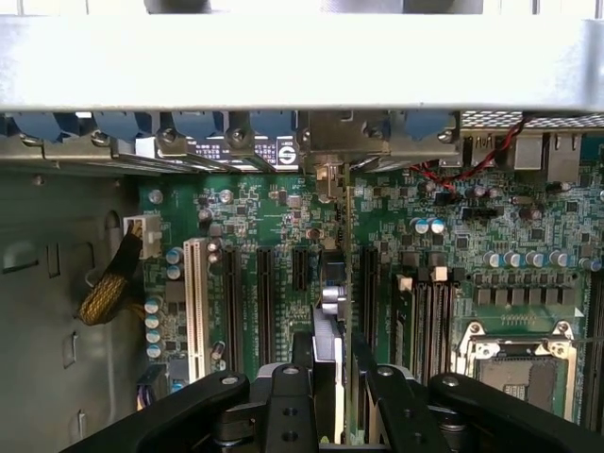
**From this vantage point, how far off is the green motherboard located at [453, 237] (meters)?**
0.223m

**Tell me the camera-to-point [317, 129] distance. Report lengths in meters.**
0.107m

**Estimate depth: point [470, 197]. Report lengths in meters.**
0.217m

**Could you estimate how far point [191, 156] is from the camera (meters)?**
0.121m

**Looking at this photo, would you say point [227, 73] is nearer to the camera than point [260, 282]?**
yes

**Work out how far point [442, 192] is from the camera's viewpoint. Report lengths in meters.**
0.217m

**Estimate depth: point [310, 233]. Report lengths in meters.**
0.222m

